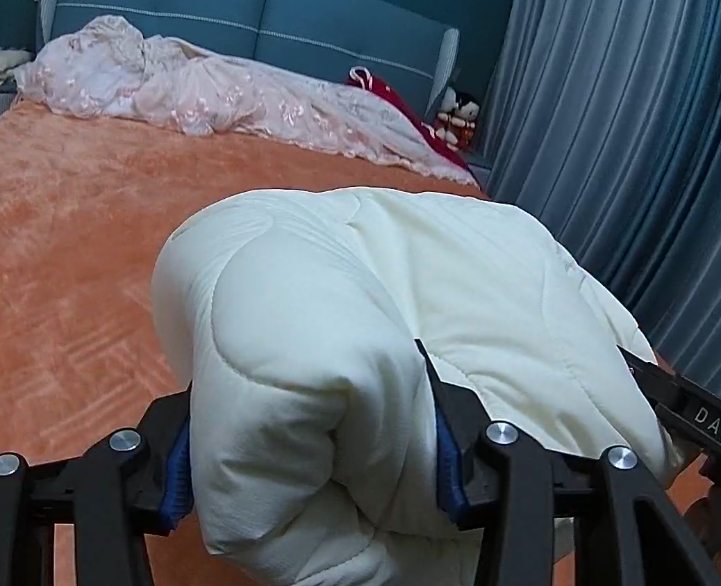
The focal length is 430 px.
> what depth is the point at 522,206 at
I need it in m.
About 1.94 m
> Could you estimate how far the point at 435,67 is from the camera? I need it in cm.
About 193 cm
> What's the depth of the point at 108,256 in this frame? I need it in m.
About 0.61 m
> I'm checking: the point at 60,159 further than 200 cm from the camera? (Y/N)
N
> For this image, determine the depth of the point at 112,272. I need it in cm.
About 58 cm
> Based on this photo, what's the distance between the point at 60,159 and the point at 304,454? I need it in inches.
About 41 in
